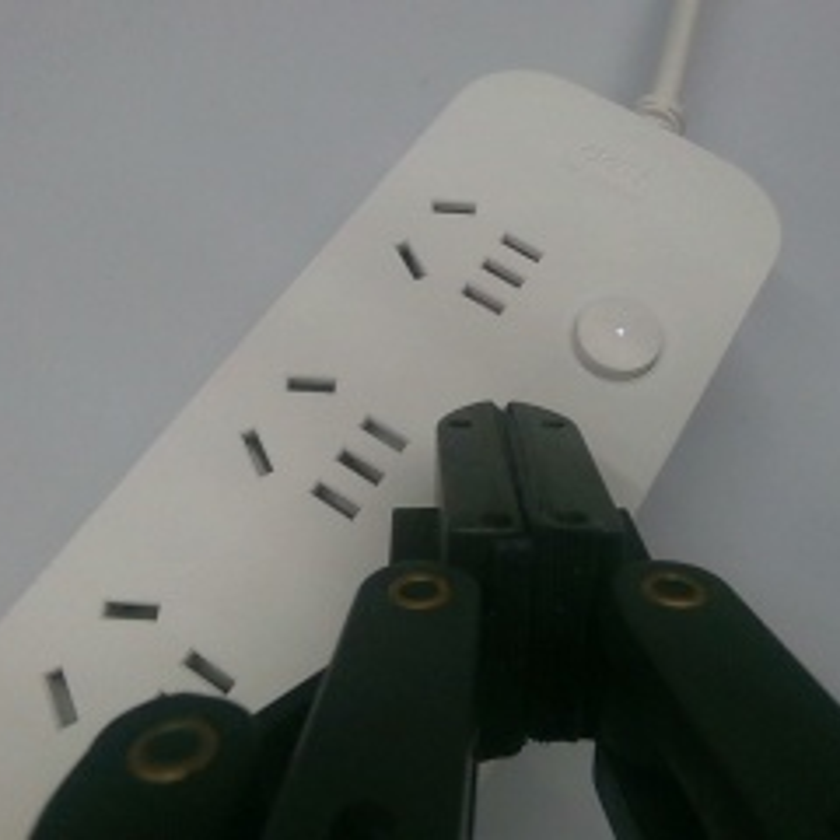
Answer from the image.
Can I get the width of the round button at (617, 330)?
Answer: about 0.014 m
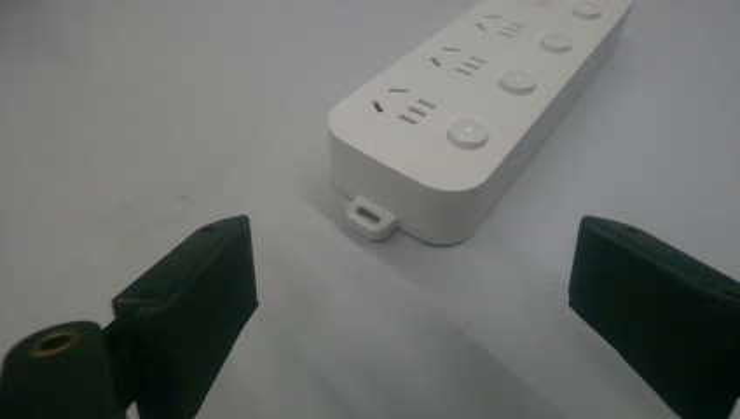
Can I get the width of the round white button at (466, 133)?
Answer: about 0.014 m
